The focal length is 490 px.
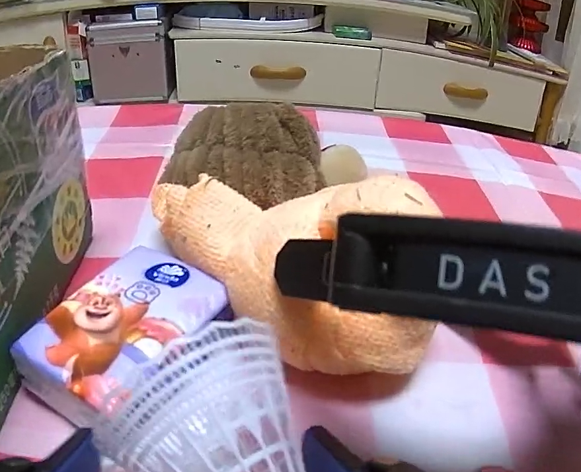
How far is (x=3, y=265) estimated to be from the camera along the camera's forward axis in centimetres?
14.1

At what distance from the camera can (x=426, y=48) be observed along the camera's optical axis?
1.209 metres

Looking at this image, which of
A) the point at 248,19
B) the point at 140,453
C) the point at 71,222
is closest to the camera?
the point at 140,453

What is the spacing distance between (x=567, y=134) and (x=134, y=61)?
123.4 centimetres

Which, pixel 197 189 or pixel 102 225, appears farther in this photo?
pixel 102 225

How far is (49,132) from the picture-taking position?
0.549 ft

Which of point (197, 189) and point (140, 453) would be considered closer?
point (140, 453)

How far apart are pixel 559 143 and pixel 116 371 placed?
1.545 m

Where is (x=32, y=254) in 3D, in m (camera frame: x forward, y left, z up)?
(0.161, 0.092, -0.004)

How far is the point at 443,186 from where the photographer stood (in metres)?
0.307

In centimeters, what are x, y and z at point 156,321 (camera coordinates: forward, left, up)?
(15.5, 4.3, -2.7)

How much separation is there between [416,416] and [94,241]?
16.7 centimetres

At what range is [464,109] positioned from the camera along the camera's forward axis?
129.5cm

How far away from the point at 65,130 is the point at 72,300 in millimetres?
72

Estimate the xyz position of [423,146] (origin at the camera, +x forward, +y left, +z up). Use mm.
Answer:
(355, -99, 68)

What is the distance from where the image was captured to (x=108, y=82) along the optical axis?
1150mm

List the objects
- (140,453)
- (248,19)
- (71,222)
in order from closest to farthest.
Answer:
(140,453) < (71,222) < (248,19)

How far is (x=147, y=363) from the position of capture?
0.139 metres

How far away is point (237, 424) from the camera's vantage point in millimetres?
111

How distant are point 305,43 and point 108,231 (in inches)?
41.06

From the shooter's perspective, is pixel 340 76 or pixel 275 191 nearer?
pixel 275 191

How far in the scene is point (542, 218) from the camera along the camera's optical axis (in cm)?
29.3

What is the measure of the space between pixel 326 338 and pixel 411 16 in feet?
4.074
